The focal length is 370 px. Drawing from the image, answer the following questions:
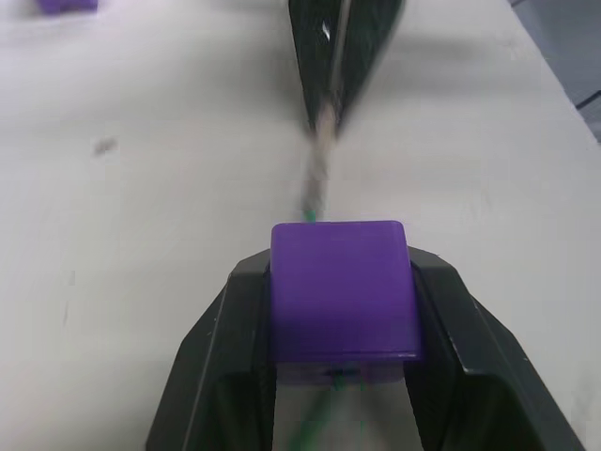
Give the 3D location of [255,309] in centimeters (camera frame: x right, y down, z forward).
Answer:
(-0.8, 1.5, 6.7)

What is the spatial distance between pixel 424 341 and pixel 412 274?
1.3 cm

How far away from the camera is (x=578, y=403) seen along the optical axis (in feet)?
0.279

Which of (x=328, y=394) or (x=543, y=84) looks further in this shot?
(x=543, y=84)

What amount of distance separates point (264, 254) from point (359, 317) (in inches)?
1.09

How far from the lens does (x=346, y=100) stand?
0.112m

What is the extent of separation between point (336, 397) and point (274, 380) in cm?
2.0

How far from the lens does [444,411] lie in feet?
0.198

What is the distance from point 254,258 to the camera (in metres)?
0.083

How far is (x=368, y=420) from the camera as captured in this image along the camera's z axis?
0.264ft

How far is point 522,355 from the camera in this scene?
6.0 centimetres

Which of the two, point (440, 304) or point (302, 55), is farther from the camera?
point (302, 55)

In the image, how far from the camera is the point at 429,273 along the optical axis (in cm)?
7.3

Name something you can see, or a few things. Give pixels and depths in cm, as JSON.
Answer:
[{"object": "purple block", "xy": [343, 292], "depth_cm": 7.0}]

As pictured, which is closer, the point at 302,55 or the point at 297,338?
the point at 297,338

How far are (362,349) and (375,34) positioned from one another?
0.089 meters

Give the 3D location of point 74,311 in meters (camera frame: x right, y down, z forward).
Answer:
(-0.060, 0.023, 0.097)

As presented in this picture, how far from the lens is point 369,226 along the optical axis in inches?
3.03
